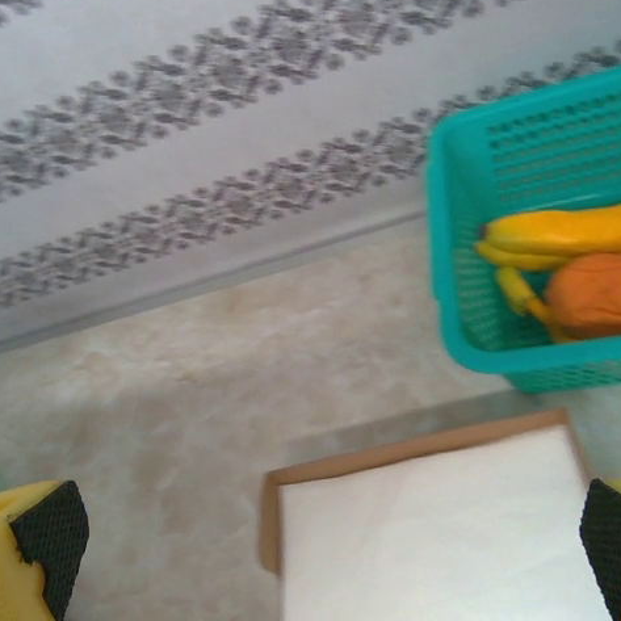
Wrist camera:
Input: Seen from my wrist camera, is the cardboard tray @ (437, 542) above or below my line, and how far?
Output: down: 19.8 cm
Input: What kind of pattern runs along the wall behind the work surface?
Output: Bands of grey ornamental floral motifs
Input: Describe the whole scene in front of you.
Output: A teal plastic basket holding yellow, banana-like items and a round orange item sits on a beige, marbled surface. Nearer to you is a shallow cardboard box with a plain white inside, and parts of your yellow and black gripper show at the lower edges. Behind everything is a pale wall with grey decorative bands.
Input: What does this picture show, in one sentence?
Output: It shows a teal basket of yellow and orange fruit-like items beside a white-lined cardboard box on a beige surface, with your gripper's fingers partly in view.
